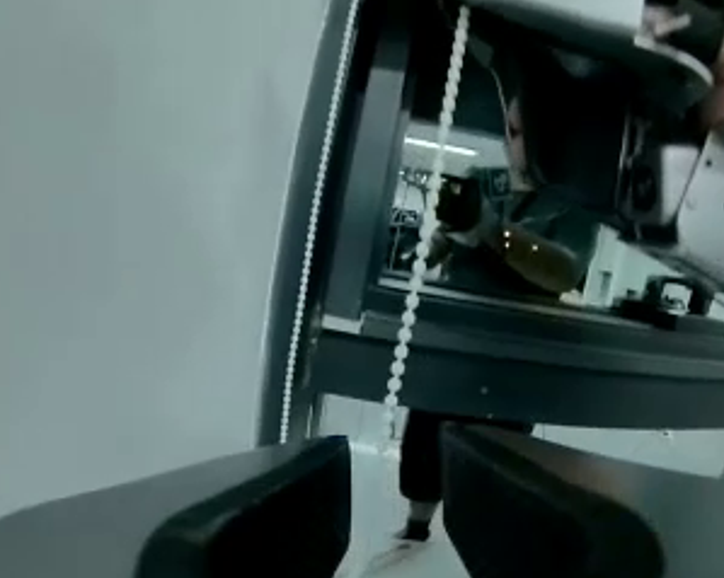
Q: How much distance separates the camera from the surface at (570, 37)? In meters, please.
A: The depth is 0.11 meters.
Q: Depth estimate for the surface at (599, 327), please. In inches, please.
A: Close to 13 inches.
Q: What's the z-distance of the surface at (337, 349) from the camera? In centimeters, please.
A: Roughly 33 centimeters.
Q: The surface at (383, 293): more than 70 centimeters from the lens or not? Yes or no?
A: no
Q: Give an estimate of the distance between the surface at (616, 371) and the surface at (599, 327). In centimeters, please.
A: Somewhere around 5 centimeters.
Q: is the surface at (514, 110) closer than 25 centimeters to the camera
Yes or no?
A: yes
